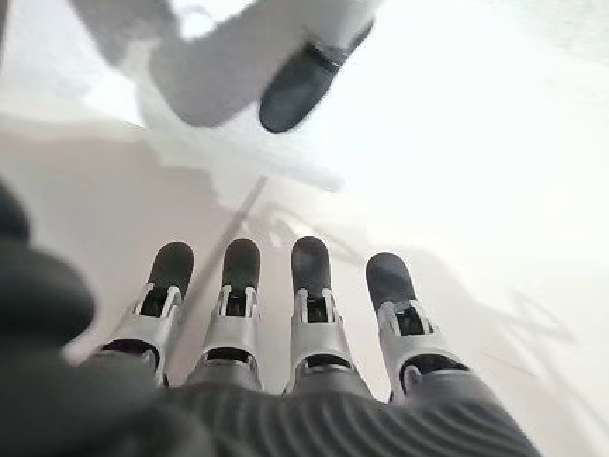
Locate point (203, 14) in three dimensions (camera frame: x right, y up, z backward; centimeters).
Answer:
(-12.1, 25.3, -50.6)

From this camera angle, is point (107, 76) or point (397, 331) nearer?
point (397, 331)

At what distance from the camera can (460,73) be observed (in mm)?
552

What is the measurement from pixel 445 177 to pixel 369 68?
0.548ft

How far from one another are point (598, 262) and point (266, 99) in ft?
1.559

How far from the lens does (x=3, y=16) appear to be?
48.0cm

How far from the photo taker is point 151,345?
0.299ft

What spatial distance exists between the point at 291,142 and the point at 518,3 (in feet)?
0.977

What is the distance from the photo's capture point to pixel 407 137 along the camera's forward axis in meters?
0.560

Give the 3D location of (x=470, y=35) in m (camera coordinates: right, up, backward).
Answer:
(0.191, 0.224, -0.545)

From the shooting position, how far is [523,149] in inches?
22.51

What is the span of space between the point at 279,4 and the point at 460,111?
0.254 m

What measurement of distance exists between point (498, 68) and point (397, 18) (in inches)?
5.29

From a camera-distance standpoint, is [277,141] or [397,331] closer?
[397,331]

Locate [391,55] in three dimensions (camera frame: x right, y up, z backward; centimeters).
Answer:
(10.2, 20.6, -54.3)

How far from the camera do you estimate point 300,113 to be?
528mm

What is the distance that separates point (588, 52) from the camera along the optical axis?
555 mm

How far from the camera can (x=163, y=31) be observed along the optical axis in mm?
505

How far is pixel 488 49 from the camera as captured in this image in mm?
549

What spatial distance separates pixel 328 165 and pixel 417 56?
161 millimetres

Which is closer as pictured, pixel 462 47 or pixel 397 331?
pixel 397 331
